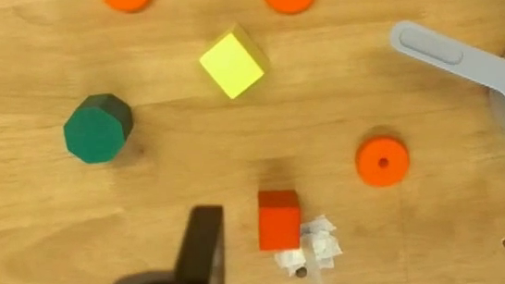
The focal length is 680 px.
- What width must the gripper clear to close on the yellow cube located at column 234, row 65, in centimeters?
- I'd say 3.6 cm.
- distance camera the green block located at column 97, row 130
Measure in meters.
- Close to 0.432 m.
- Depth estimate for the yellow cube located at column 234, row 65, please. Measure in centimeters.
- Estimated at 43.4 cm.
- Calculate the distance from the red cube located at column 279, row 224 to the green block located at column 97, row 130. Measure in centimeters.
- 13.5 cm
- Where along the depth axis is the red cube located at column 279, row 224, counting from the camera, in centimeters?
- Around 46.2 cm.
